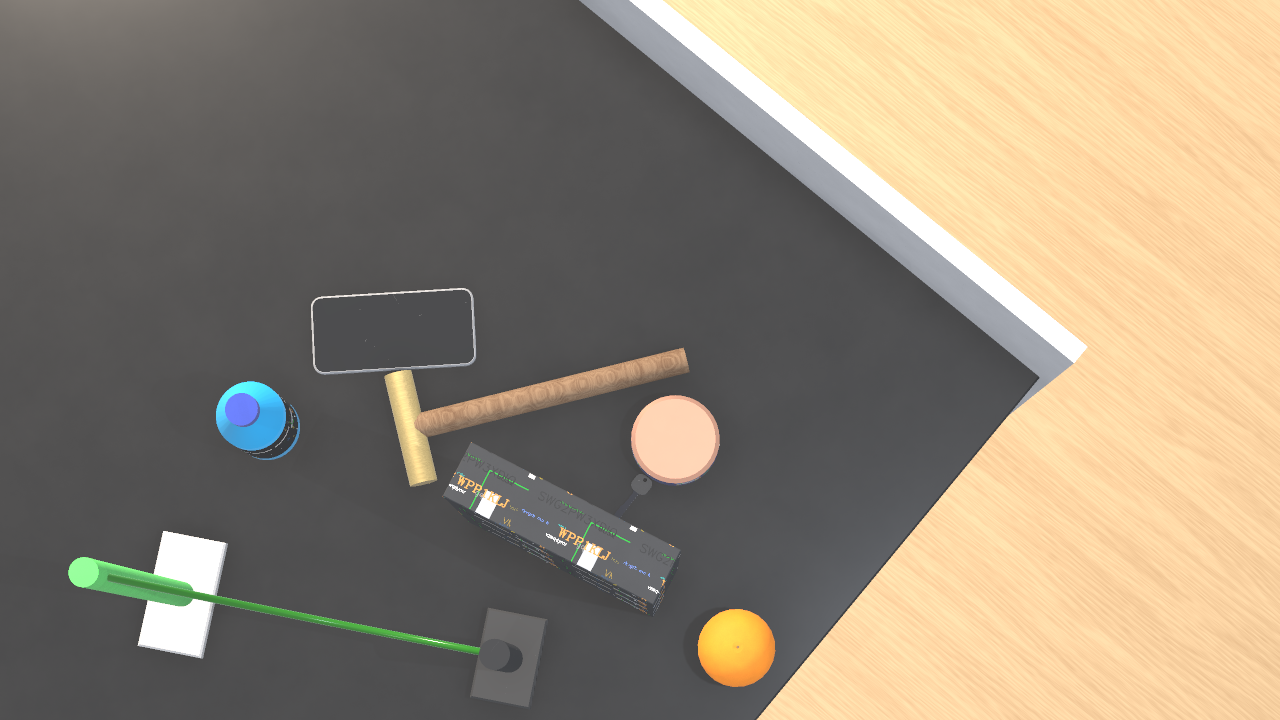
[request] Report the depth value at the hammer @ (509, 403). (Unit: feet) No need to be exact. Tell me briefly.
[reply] Looks like 8 ft.
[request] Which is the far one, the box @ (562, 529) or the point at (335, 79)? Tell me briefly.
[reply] The point at (335, 79) is further.
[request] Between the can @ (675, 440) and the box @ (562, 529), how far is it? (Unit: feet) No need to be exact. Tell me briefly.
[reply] 1 ft
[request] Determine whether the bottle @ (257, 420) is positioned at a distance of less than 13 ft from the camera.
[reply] Yes
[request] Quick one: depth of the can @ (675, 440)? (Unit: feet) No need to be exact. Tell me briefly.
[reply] I'd estimate 8 ft.
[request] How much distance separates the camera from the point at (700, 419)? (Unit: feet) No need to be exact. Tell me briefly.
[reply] Roughly 8 ft.
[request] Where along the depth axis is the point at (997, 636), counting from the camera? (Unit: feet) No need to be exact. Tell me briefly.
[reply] The point at (997, 636) sits about 10 ft away.
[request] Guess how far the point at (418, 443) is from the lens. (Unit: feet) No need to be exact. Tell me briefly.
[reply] It's roughly 8 ft from the lens.
